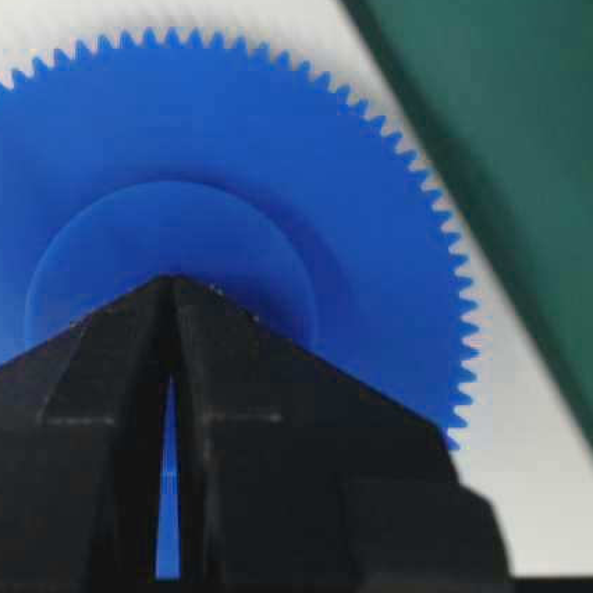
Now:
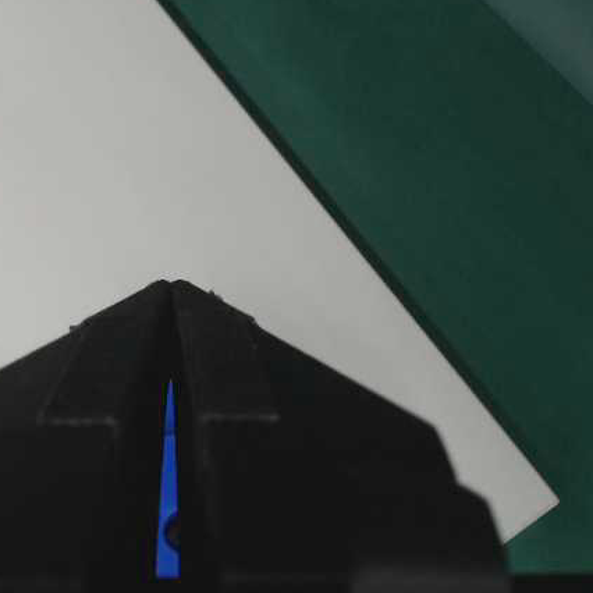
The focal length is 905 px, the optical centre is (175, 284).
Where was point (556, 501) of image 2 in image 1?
out of view
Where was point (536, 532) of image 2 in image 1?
out of view
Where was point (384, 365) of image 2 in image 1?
out of view
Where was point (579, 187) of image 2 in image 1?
out of view
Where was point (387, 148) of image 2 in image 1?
out of view
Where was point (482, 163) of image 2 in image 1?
out of view
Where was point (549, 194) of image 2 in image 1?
out of view
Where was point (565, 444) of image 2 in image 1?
out of view
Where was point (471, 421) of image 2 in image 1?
out of view
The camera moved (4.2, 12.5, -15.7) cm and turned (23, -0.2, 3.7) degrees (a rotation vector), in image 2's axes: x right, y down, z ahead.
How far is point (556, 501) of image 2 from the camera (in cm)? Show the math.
In image 1: out of view, so can't triangulate
Depth by eye: about 27.7 cm
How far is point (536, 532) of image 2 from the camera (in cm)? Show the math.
In image 1: out of view, so can't triangulate
Depth by eye: about 27.8 cm
